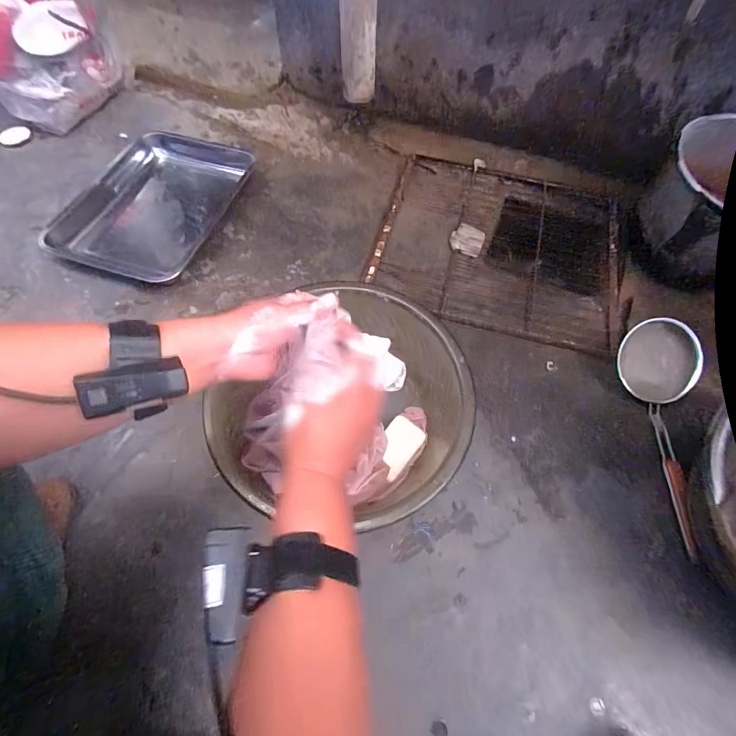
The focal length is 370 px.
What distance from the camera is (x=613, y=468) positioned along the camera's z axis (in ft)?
1.858

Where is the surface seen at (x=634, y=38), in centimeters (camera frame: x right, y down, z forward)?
(45.7, -56.6, 64.3)

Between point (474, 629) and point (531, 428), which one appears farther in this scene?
point (531, 428)

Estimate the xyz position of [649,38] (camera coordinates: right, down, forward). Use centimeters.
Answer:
(47.4, -55.4, 63.1)

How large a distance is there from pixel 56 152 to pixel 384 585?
1.125m

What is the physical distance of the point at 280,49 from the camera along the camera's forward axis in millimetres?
942

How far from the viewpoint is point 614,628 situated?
46.9 centimetres

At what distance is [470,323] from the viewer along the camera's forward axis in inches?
26.91

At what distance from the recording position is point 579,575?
496mm

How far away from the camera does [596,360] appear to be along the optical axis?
2.108 ft

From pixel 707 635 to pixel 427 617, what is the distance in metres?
0.344

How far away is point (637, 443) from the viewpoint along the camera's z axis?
582 mm

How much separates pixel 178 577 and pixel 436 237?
2.361 ft

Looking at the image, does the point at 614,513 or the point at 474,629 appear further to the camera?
the point at 614,513

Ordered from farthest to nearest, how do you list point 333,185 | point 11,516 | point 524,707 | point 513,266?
point 333,185 > point 513,266 > point 524,707 > point 11,516

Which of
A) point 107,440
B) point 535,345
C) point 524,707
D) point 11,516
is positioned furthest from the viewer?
point 535,345

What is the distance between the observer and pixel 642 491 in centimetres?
55.1

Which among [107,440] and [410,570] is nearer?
[410,570]

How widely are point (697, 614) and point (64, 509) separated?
2.737 feet

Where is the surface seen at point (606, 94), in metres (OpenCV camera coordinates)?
(0.460, -0.527, 0.722)

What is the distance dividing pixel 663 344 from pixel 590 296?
149 millimetres

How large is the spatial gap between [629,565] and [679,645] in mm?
91

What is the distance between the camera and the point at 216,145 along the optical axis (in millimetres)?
831
